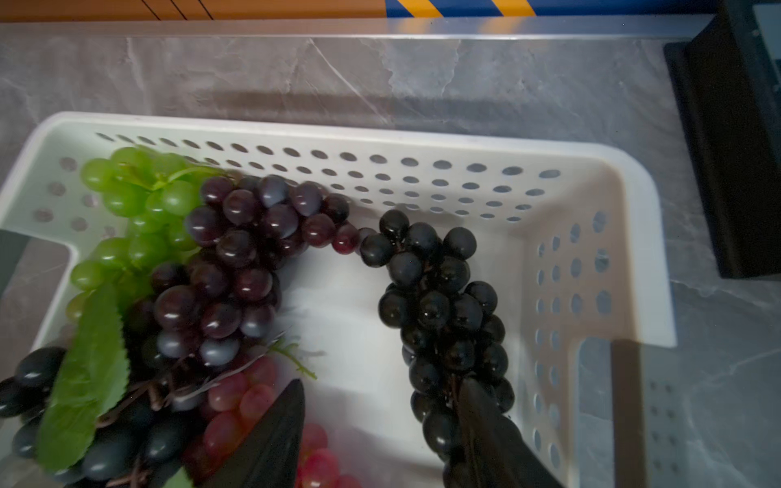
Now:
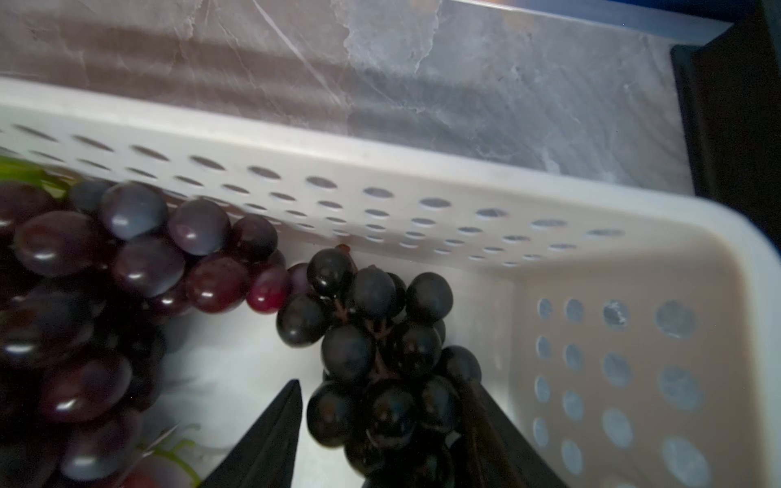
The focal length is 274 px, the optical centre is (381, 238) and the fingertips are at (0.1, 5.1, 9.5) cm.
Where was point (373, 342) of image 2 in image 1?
[422, 264]
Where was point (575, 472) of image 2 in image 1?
[556, 349]
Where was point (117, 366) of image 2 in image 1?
[267, 274]
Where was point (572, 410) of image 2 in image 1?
[555, 309]
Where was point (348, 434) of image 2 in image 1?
[404, 321]
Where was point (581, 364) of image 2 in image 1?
[559, 276]
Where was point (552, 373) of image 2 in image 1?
[545, 292]
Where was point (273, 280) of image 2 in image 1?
[348, 232]
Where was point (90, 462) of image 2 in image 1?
[254, 326]
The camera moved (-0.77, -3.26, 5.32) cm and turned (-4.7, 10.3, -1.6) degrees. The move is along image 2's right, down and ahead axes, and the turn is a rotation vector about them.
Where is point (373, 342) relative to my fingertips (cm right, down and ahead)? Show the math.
Match in image 1: (422, 264)
Lens distortion: small
Without the rotation = (422, 264) rotated by (4.7, -10.3, 1.6) degrees = (372, 242)
Shift in y = 242 - 342 = -100 px
Pixels from centre = 242 - 238 = 4 px
Depth = (focal length · move down - pixels from centre · move ahead) / shift = (274 · (-3.26) - 4 · 5.32) / (-100) = (-893.24 - 21.28) / (-100) = -914.52 / (-100) = 9.1 cm
Right of the camera ≈ -0.3 cm
Down from the camera ≈ 3.2 cm
Offset = (right, down, depth) - fingertips = (-0.3, 3.2, 9.1) - (0.1, 5.1, 9.5) = (-0.4, -1.9, -0.4) cm
Between the fingers? no
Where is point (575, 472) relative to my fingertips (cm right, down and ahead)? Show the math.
Match in image 1: (556, 349)
Lens distortion: small
Without the rotation = (556, 349) rotated by (4.7, -10.3, 1.6) degrees = (487, 319)
Shift in y = 319 - 472 = -153 px
Pixels from centre = 319 - 238 = 81 px
Depth = (focal length · move down - pixels from centre · move ahead) / shift = (274 · (-3.26) - 81 · 5.32) / (-153) = (-893.24 - 430.92) / (-153) = -1324.16 / (-153) = 8.7 cm
Right of the camera ≈ 6.1 cm
Down from the camera ≈ 7.0 cm
Offset = (right, down, depth) - fingertips = (6.1, 7.0, 8.7) - (0.1, 5.1, 9.5) = (6.0, 1.9, -0.8) cm
Between the fingers? no
